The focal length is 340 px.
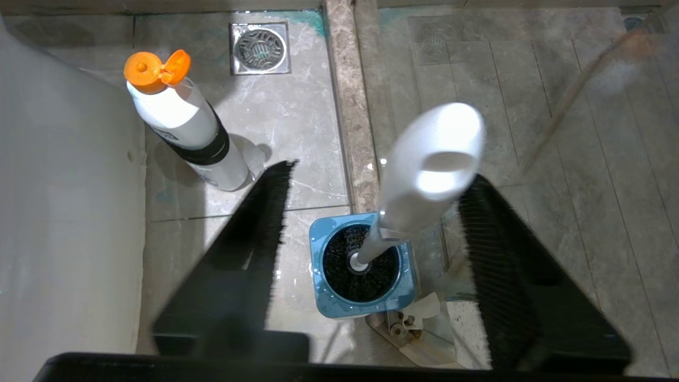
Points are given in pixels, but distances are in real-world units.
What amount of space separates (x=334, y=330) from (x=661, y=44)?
2.752 feet

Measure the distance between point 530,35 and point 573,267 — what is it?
419mm

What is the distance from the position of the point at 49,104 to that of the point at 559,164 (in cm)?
70.9

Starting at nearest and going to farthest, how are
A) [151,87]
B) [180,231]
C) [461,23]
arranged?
[151,87] < [180,231] < [461,23]

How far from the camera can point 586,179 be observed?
579 mm

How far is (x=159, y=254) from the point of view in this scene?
0.496 m

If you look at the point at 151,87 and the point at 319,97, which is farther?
the point at 319,97

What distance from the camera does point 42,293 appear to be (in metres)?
0.299

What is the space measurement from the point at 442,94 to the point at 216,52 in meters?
0.392

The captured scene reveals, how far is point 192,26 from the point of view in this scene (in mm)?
596

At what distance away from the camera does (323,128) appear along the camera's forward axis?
56.1 cm

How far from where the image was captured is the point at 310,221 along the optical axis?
1.704 feet

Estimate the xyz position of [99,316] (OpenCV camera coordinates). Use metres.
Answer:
(-0.271, 0.142, 0.379)

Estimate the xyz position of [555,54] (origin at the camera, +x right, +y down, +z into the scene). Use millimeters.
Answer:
(399, -251, 629)

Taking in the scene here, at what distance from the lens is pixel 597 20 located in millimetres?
669

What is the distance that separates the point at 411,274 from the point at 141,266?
0.383m

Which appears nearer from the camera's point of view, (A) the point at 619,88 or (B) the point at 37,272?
(B) the point at 37,272

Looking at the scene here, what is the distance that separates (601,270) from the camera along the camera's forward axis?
54.0cm

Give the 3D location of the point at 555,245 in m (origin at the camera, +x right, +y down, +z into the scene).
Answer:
(0.343, 0.088, 0.541)

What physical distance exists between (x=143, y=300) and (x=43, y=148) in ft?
0.823

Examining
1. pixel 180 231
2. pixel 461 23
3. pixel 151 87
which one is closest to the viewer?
pixel 151 87

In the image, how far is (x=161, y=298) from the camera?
48.1 cm

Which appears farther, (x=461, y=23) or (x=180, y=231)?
(x=461, y=23)
